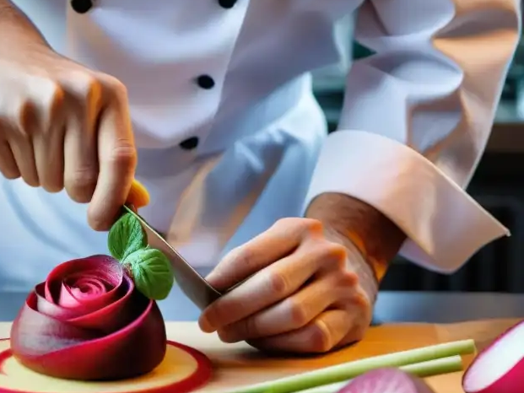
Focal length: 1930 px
Input: distance camera the knife at (180,267)
Give it in feet. Leave out the unit.
Output: 4
Input: The rolled-up cuff at (406,197) — depth? Give it in feet. Leave out the unit.
Output: 5
